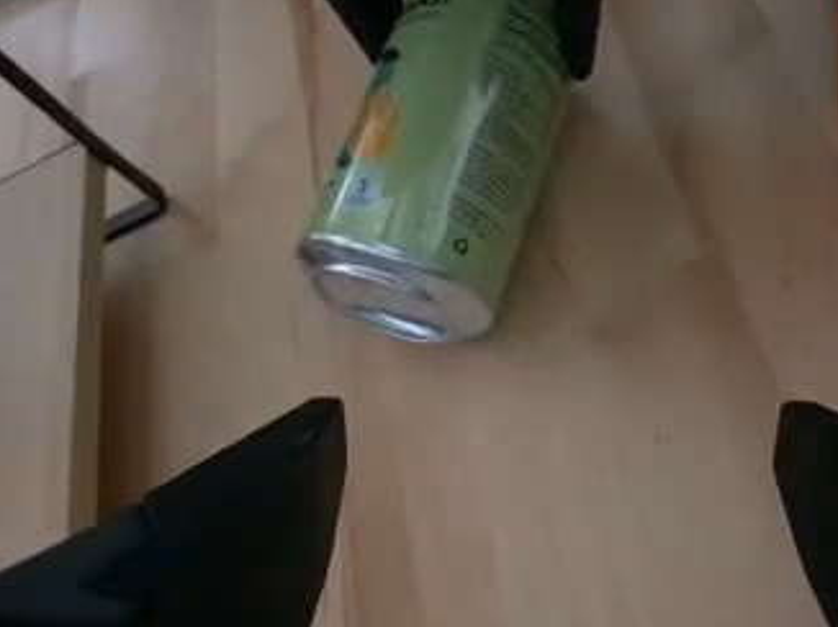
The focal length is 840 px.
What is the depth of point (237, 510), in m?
0.072
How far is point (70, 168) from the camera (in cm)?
32.8
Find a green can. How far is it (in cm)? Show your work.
Location: (427, 196)
Opposite edges: (361, 110), (540, 181)
Span in the image = sqrt((540 - 361)**2 + (181 - 110)**2) = 193 px
True span ~ 5.9 cm
Distance from the camera = focal length * true span / span in the image = 840 * 5.9 / 193 = 25.7 cm
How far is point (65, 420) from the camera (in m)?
0.270
